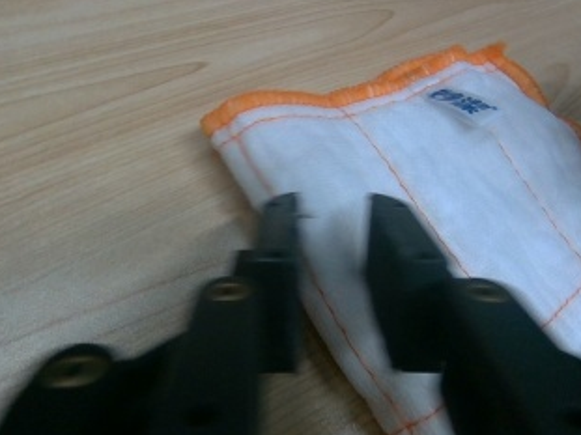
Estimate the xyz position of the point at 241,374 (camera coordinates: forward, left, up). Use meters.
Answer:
(0.054, 0.006, -0.021)

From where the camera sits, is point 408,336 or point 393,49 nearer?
point 408,336

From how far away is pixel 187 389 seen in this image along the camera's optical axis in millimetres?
52

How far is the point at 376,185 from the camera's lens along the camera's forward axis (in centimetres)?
11.2

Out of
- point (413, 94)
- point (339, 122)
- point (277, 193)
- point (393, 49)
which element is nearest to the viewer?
point (277, 193)

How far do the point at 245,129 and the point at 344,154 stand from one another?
0.094ft

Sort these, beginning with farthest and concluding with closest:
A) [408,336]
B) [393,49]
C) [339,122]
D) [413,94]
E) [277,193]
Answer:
[393,49]
[413,94]
[339,122]
[277,193]
[408,336]

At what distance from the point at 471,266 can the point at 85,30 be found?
0.15m

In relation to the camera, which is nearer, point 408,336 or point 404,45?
point 408,336

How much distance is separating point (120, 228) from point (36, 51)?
0.252 ft

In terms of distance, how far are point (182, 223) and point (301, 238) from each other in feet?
0.14

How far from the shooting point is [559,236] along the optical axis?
124mm

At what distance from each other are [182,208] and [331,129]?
0.05 meters

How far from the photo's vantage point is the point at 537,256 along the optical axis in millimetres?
115

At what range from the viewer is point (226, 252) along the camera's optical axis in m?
0.12

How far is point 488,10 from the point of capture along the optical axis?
0.21 metres

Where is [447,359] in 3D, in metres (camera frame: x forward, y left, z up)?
(0.066, -0.026, -0.023)

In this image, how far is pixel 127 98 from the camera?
137 millimetres

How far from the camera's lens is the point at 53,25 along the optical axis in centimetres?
14.7

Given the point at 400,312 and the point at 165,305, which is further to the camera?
the point at 165,305

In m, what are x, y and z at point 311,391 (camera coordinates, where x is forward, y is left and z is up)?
(0.102, -0.005, -0.044)

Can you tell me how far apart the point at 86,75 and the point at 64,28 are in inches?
1.00

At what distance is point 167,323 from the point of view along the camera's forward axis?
0.10 meters
